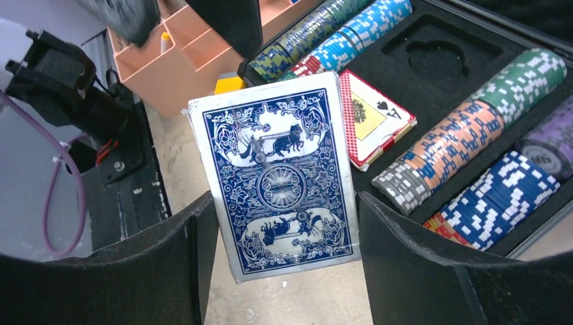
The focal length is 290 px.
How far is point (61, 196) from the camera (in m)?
0.431
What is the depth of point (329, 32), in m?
0.334
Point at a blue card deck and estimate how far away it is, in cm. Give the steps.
Pixel: (269, 126)
Endpoints: (259, 86), (296, 271)
Size in pixels = sqrt((296 - 259)^2 + (271 - 86)^2) = 189 px
Actual size: about 8.7 cm
Distance = focal length * actual size / size in pixels = 290 * 8.7 / 189 = 13.3 cm
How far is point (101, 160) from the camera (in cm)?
43.1
